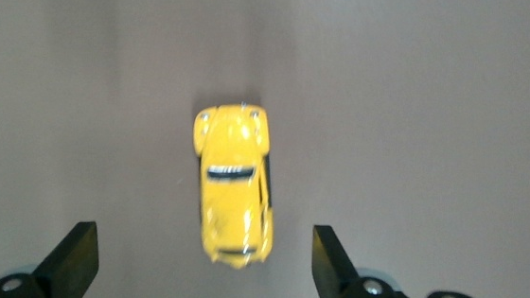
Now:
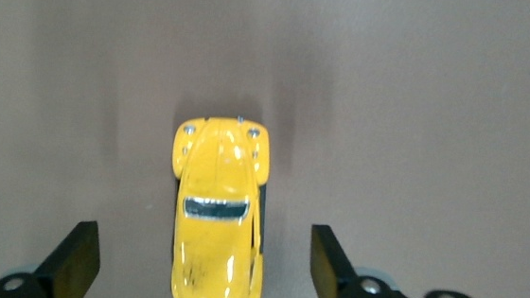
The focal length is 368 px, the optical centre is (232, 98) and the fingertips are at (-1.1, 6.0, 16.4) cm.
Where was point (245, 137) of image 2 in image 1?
[248, 118]
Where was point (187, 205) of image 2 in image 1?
[209, 173]
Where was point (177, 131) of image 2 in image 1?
[195, 118]
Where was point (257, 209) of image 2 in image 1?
[263, 172]
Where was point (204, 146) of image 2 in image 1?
[217, 128]
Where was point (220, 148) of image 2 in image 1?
[229, 128]
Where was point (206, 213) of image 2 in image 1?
[224, 177]
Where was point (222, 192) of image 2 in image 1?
[234, 161]
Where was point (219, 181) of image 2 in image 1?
[230, 153]
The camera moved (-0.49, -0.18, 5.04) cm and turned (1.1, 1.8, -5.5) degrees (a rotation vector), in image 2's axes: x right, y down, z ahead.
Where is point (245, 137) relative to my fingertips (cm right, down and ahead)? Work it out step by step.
Match in image 1: (248, 118)
Lens distortion: small
Corrected for the turn = (248, 118) rotated by (-1.1, -1.8, 5.5) degrees = (234, 126)
Parallax in x = 234 - 245 = -11 px
Pixels from centre = 234 - 232 = 2 px
Depth = (focal length × move right - pixels from centre × move ahead) / parallax = (368 × (-0.49) - 2 × 5.04) / (-11) = (-180.32 - 10.08) / (-11) = -190.4 / (-11) = 17.3 cm
Right of the camera = (x - centre x) × depth / focal length = (245 - 232) × 17.3 / 368 = 0.6 cm
Down from the camera = (y - centre y) × depth / focal length = (137 - 98) × 17.3 / 368 = 1.8 cm
Offset = (right, down, depth) - fingertips = (0.6, 1.8, 17.3) - (-1.1, 6.0, 16.4) = (1.7, -4.2, 0.9) cm
Between the fingers? no
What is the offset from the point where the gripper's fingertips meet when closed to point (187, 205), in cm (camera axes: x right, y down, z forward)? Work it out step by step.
Match in image 1: (209, 173)
Lens distortion: small
Corrected for the turn = (209, 173) rotated by (-1.1, -1.8, 5.5) degrees = (190, 177)
Parallax in y = 177 - 205 = -28 px
Pixels from centre = 177 - 98 = 79 px
Depth = (focal length × move down - pixels from centre × move ahead) / parallax = (368 × (-0.18) - 79 × 5.04) / (-28) = (-66.24 - 398.16) / (-28) = -464.4 / (-28) = 16.6 cm
Right of the camera = (x - centre x) × depth / focal length = (187 - 232) × 16.6 / 368 = -2.0 cm
Down from the camera = (y - centre y) × depth / focal length = (205 - 98) × 16.6 / 368 = 4.8 cm
Offset = (right, down, depth) - fingertips = (-2.0, 4.8, 16.6) - (-1.1, 6.0, 16.4) = (-0.9, -1.2, 0.2) cm
Between the fingers? maybe
